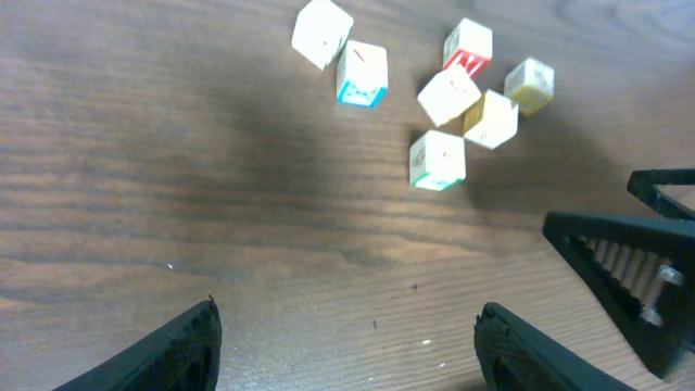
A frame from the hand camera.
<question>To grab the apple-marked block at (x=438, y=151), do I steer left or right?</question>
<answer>It's right for the apple-marked block at (x=438, y=151).</answer>
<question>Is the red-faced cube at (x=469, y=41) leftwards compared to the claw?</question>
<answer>No.</answer>
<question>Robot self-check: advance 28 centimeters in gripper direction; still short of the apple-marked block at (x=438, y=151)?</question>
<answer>No.</answer>
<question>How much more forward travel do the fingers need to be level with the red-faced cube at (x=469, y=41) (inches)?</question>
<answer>Looks like 9.6 inches.</answer>
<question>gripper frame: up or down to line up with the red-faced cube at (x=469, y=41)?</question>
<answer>Go up.</answer>
